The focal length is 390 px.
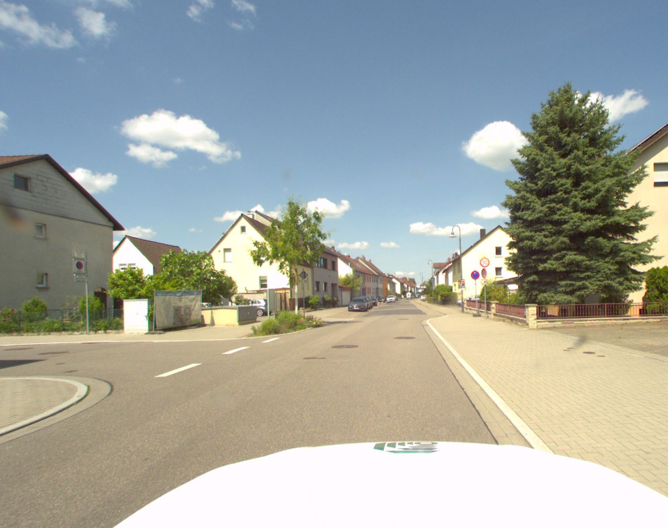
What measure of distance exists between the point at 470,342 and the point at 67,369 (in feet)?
35.6

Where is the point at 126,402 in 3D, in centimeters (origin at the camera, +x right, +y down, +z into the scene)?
(-318, 217, 669)

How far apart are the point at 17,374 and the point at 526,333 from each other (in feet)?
47.9

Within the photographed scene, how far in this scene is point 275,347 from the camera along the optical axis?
507 inches

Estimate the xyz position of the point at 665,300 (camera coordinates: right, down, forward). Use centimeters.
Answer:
(1638, 173, 1673)

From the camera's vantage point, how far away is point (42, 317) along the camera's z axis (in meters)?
22.1

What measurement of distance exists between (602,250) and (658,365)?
32.6 ft

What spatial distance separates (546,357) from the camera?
8110mm

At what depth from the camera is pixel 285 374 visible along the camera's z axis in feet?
26.4

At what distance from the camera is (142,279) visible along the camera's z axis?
21199mm

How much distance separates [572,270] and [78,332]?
2289cm

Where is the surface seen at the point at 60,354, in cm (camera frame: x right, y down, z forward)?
(-867, 297, 1431)

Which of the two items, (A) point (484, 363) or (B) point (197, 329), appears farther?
(B) point (197, 329)

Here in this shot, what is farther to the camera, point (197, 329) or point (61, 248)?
point (61, 248)

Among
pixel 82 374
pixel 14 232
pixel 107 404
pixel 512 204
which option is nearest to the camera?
pixel 107 404

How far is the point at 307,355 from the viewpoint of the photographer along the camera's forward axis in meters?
10.6

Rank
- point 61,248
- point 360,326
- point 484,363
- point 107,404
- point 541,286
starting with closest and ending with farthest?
point 107,404 → point 484,363 → point 541,286 → point 360,326 → point 61,248

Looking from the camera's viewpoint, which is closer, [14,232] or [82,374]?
[82,374]

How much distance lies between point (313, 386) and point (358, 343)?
6084 millimetres

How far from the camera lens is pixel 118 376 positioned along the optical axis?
9.13 meters

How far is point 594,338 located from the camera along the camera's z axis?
10.5 metres

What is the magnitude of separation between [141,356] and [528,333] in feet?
41.3

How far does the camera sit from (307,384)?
6.96 metres
